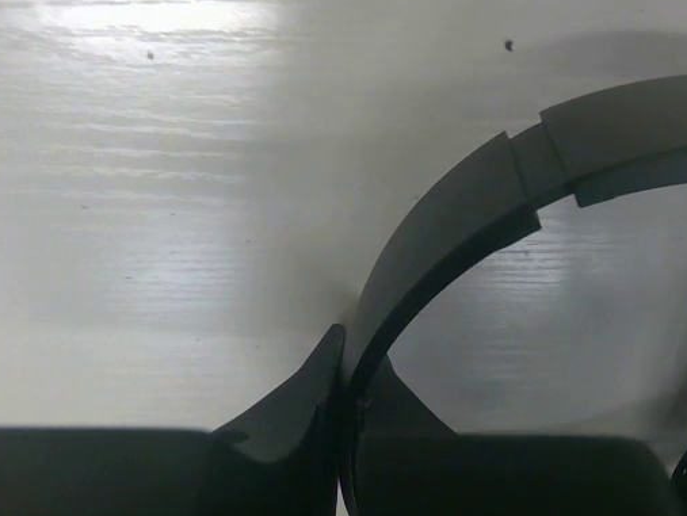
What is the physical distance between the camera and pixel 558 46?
11.7 cm

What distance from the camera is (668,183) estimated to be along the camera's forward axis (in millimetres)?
72

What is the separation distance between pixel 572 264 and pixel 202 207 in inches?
3.89

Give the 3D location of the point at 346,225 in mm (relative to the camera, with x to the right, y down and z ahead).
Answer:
(1, -8, 136)

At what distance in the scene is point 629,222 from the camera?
0.137 meters

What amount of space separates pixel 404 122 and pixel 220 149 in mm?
43

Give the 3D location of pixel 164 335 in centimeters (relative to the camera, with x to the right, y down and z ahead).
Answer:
(-5.0, 2.2, 15.1)

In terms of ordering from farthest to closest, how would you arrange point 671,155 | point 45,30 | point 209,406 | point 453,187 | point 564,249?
point 209,406
point 564,249
point 45,30
point 453,187
point 671,155

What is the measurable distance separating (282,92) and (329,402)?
0.069m

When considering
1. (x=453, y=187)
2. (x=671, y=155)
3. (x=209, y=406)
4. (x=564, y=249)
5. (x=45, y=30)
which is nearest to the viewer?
(x=671, y=155)

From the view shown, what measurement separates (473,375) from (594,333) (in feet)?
0.125

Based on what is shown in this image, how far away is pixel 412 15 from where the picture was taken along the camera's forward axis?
0.114 m

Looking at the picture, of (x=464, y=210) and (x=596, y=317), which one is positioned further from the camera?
(x=596, y=317)

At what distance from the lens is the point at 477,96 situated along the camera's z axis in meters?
0.122

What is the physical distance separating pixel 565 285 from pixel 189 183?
0.340ft

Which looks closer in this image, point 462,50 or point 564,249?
point 462,50

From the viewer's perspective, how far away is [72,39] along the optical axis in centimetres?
11.5

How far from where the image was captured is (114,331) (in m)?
0.150

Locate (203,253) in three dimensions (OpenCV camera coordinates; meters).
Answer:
(-0.036, -0.001, 0.139)

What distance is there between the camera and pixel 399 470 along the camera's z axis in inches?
1.24

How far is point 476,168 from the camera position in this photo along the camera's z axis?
0.292ft

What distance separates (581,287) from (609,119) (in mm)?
80

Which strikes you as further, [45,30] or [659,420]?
[659,420]
